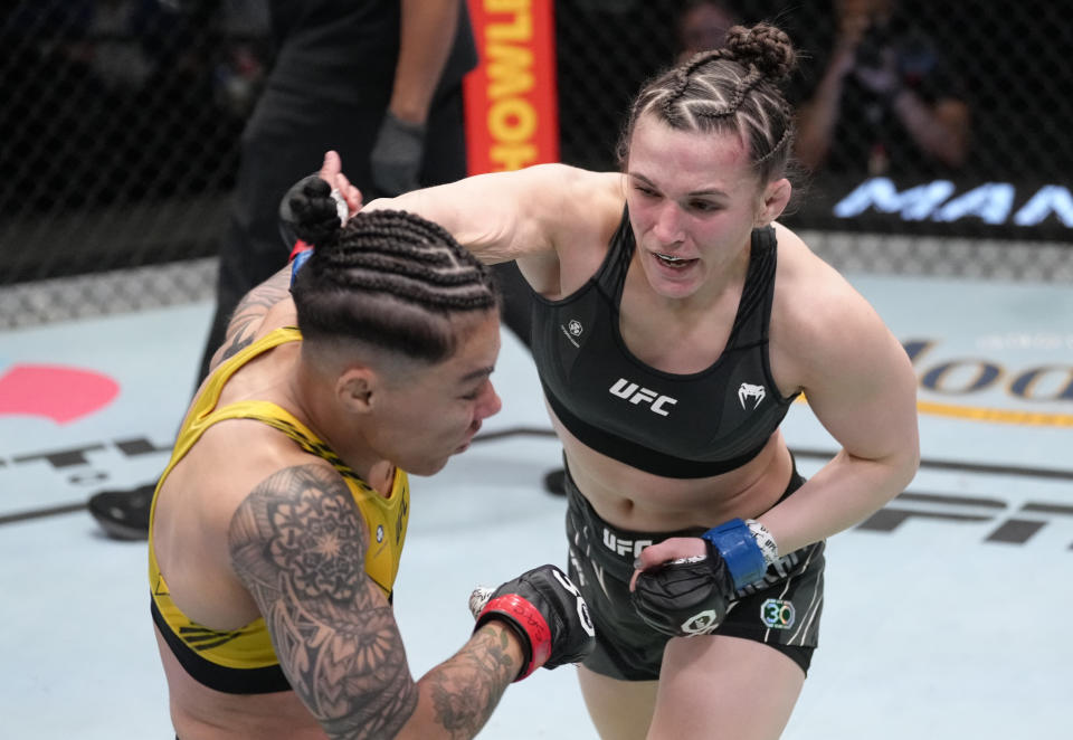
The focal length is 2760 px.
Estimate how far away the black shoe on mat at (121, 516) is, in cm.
608.6
